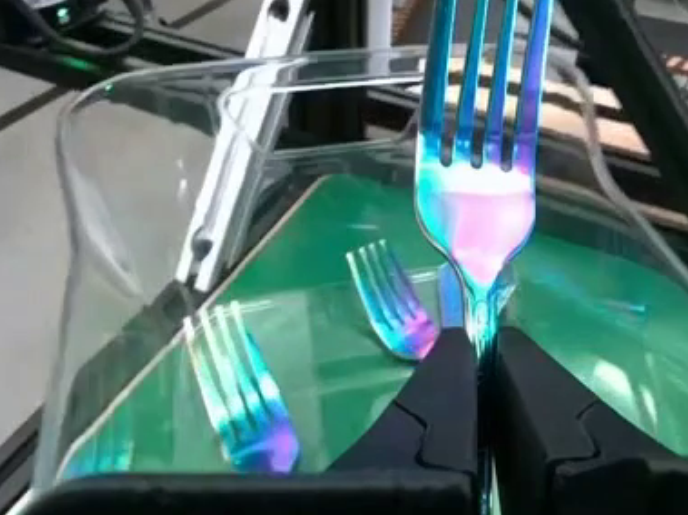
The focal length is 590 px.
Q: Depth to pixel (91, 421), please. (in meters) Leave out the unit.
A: 0.223
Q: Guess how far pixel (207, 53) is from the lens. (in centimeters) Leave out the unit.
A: 38.8
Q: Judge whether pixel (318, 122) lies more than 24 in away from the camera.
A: No.
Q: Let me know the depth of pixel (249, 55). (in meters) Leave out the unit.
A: 0.273
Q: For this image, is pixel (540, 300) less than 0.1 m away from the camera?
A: No.
